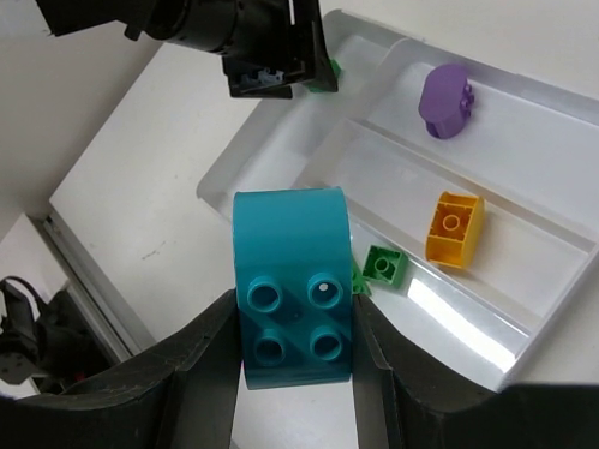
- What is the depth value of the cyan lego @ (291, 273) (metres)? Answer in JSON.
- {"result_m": 0.128}
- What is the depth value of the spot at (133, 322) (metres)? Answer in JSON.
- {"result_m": 0.578}
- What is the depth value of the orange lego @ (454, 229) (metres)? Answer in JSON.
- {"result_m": 0.377}
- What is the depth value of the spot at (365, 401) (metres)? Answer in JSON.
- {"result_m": 0.096}
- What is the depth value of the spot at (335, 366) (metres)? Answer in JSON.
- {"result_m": 0.132}
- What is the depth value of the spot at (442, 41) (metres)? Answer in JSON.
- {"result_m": 0.504}
